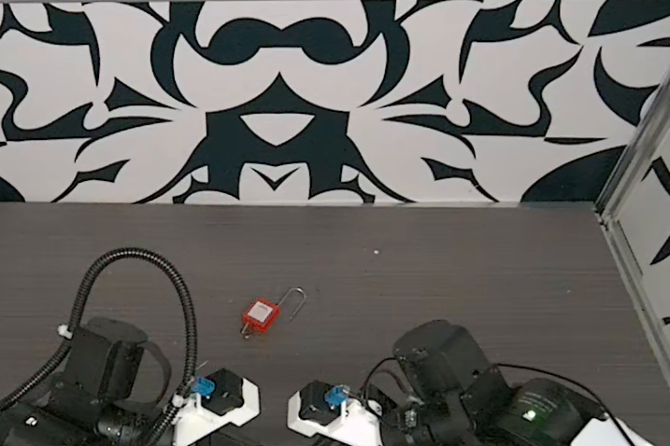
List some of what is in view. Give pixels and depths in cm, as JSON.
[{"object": "red padlock", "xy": [262, 313], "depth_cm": 108.1}]
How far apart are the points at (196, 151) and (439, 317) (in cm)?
67.6
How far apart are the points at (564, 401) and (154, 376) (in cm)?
34.7
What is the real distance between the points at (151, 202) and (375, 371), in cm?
71.7
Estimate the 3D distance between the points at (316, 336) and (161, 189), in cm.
40.7
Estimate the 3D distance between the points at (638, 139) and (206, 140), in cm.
71.0
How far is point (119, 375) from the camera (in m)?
0.63
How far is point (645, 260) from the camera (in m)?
1.20
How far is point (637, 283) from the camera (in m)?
1.21
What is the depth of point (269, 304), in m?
1.09
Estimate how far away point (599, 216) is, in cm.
126.9
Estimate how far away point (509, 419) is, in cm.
55.8
